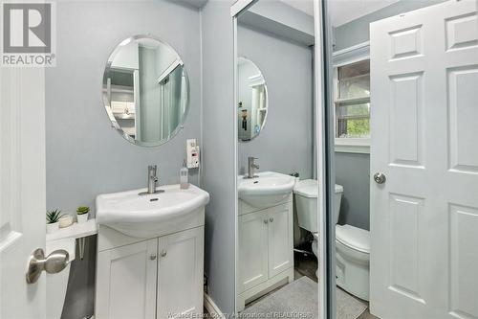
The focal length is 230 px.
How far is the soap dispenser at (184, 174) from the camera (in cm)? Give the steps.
Opposite edges: (184, 160), (185, 189)
Actual size ~ 21.2 cm
Apparent size = sqrt((185 - 184)**2 + (189 - 160)**2) = 29 px
Distance from the camera = focal length * actual size / apparent size = 230 * 21.2 / 29 = 168.1 cm
